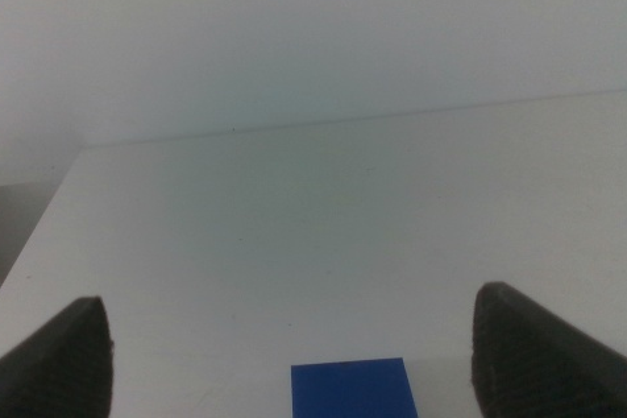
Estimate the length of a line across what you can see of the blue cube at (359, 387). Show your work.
Physical size: about 5.1 cm
Opposite edges: (291, 387), (410, 387)
Size in the image = 410 - 291 = 119 px
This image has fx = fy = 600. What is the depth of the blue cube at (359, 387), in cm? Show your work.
Distance = focal length * physical size / size in the image = 600 * 5.1 / 119 = 25.7 cm
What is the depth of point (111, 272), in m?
0.441
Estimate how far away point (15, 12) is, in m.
0.567
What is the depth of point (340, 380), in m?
0.260
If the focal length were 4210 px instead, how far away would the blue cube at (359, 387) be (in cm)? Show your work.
Distance = focal length * physical size / size in the image = 4210 * 5.1 / 119 = 180.4 cm
